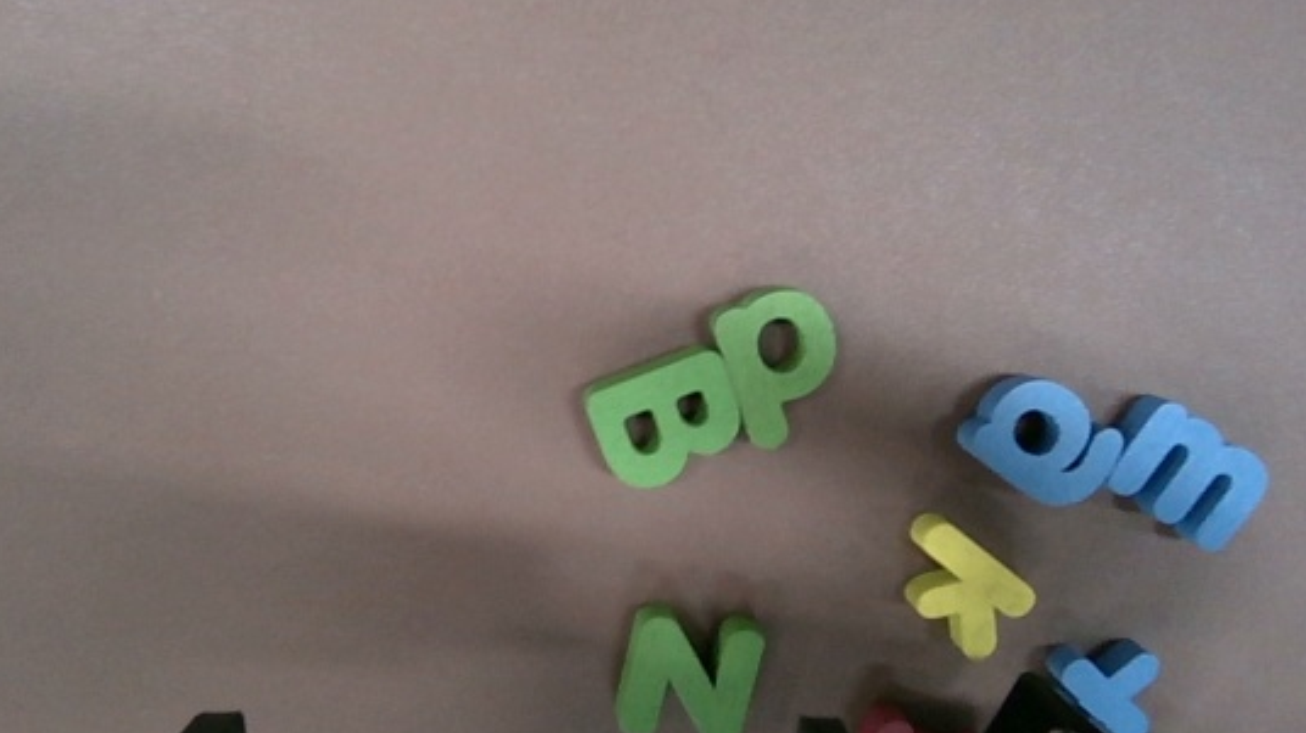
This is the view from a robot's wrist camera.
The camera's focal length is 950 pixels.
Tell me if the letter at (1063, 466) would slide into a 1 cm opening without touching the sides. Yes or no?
No
